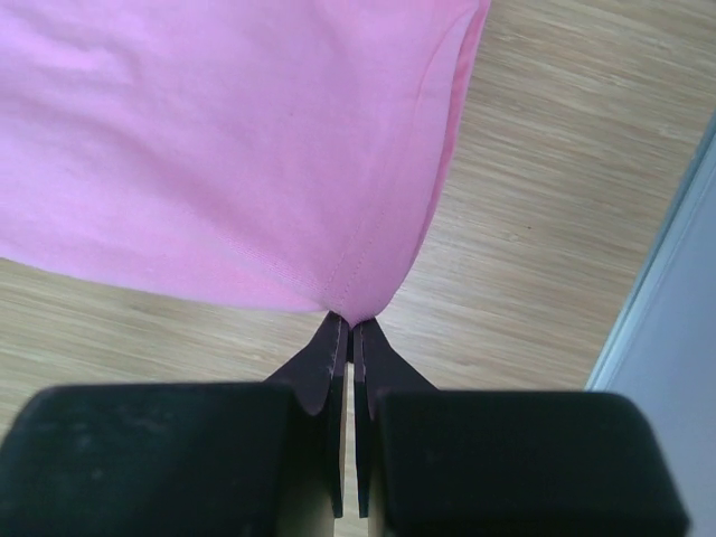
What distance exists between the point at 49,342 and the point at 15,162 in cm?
12.3

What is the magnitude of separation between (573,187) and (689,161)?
0.228 feet

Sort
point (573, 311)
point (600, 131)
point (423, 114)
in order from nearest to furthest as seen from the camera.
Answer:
1. point (423, 114)
2. point (600, 131)
3. point (573, 311)

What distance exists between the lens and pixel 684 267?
10.90 inches

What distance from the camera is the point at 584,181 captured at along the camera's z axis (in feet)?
0.867

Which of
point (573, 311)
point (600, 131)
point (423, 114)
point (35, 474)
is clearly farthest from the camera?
point (573, 311)

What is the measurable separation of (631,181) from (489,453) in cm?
28.7

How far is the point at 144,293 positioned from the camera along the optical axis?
0.288 metres

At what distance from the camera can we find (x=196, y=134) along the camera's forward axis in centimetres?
24.8

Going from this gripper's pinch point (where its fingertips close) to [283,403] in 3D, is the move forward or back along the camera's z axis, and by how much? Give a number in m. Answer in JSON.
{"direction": "back", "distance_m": 0.111}

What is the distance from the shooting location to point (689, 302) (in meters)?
0.283

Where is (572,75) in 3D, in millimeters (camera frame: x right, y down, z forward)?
(122, -110, 249)

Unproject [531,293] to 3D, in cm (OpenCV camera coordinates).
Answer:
(11.2, 1.7, 28.3)

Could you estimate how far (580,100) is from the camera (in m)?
0.252

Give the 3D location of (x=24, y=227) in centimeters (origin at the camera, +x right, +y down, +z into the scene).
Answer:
(-20.2, -2.4, 26.1)

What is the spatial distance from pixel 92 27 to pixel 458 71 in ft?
0.656

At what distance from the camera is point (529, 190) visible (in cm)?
26.6

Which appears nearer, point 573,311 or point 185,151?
point 185,151

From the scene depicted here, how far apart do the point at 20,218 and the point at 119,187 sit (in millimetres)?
66

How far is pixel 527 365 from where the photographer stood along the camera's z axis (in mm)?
297

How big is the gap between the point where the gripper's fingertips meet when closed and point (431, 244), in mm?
139

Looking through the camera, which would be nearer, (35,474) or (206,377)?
(35,474)

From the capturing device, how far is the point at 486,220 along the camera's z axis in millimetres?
272

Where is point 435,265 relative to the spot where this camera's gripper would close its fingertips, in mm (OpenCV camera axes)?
(51, -19, 130)

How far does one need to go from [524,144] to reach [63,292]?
0.310 meters

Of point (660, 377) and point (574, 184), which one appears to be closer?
point (574, 184)

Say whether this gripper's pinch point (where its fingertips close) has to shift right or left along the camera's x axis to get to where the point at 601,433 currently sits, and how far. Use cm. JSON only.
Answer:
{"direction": "right", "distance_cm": 2.1}
